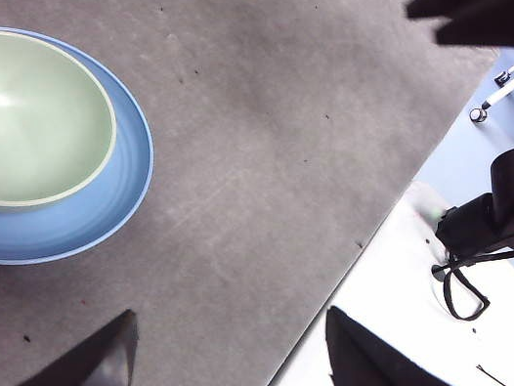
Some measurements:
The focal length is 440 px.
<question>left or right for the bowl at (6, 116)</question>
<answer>left</answer>
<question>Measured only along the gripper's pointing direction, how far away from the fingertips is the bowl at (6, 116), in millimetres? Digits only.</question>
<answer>218</answer>
